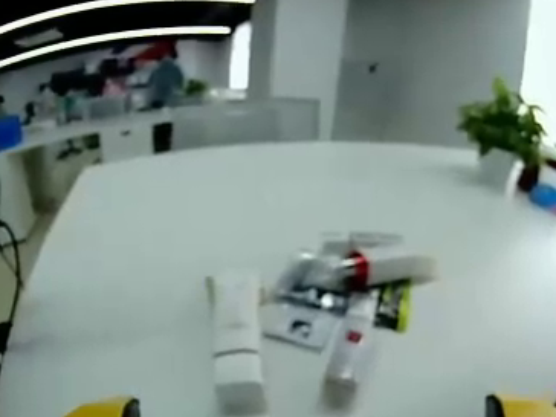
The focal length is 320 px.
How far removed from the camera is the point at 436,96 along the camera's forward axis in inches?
100.03

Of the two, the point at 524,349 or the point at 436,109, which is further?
the point at 436,109

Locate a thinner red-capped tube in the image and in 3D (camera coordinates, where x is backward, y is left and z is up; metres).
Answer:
(391, 268), at (-0.377, -0.140, -0.071)

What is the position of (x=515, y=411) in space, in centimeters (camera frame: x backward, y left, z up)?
(-6.9, -7.8, -6.3)

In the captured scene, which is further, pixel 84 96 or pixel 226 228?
pixel 84 96

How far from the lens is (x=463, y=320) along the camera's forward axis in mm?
320

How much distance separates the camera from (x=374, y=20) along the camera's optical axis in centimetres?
292.0

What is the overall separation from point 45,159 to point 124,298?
313.8 centimetres

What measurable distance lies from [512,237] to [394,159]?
598mm

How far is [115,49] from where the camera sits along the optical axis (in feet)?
14.590

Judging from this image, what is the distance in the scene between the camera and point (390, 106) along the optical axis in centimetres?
299.9

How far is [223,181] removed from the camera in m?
0.766

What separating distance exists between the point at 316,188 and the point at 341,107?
3.045 m

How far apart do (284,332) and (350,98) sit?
135.39 inches

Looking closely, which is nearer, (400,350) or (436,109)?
(400,350)

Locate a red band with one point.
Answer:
(359, 271)

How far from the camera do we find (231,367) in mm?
231

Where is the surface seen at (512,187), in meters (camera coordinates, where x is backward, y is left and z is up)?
(-0.960, -0.844, 0.115)

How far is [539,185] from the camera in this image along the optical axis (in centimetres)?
79.3

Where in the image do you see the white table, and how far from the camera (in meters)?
[165, 208], 0.608 meters

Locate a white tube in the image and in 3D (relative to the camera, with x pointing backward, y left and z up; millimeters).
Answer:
(237,341), at (-256, 35, -111)
